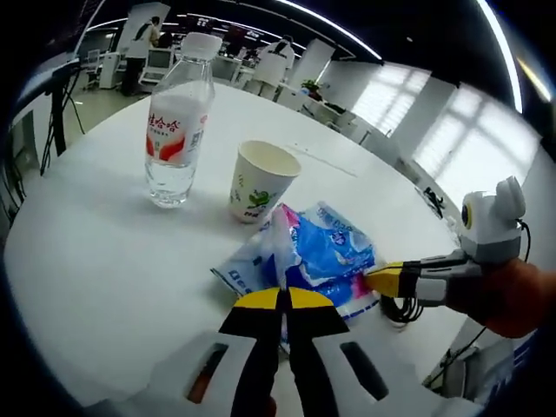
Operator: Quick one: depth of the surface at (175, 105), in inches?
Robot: 4.2 in
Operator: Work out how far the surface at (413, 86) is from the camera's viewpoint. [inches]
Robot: 91.8 in
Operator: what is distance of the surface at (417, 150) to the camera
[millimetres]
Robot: 2309 mm
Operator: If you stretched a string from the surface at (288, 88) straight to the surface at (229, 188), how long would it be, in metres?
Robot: 3.053 m
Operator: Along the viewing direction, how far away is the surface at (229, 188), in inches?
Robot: 10.0 in
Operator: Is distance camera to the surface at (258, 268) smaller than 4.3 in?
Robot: no
